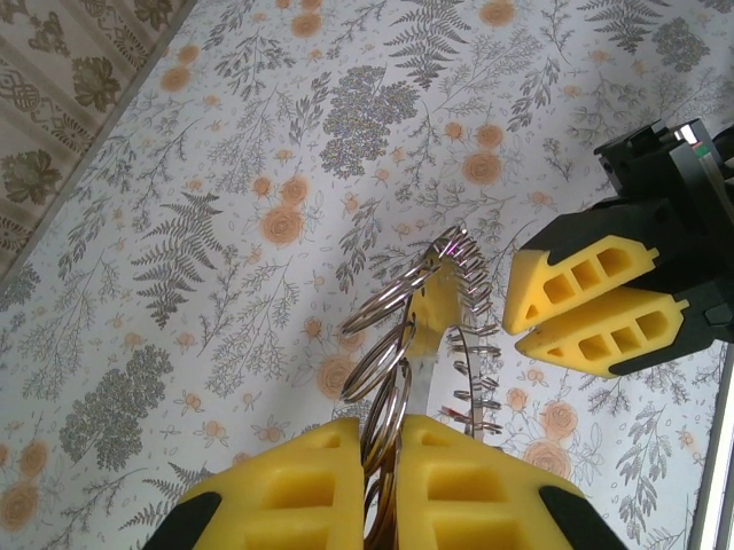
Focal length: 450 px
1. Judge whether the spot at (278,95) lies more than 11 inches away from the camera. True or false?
True.
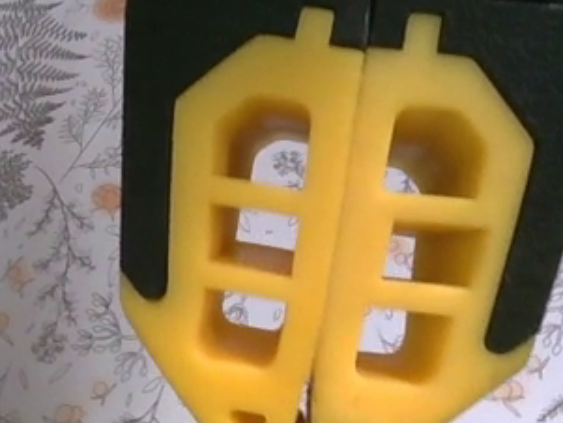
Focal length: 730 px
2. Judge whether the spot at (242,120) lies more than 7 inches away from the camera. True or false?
False.
